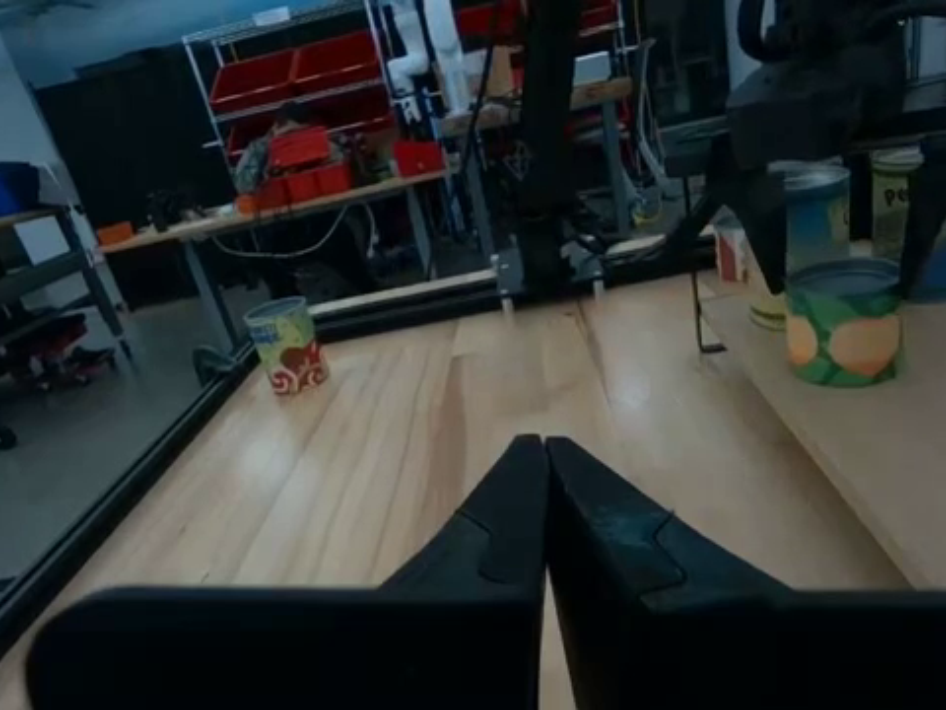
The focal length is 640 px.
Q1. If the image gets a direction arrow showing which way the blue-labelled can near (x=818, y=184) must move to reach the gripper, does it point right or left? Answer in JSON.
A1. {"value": "left"}

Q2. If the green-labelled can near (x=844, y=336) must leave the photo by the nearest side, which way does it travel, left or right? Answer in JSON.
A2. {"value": "right"}

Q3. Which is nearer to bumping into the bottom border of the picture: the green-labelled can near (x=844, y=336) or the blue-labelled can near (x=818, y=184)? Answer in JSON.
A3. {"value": "the green-labelled can"}

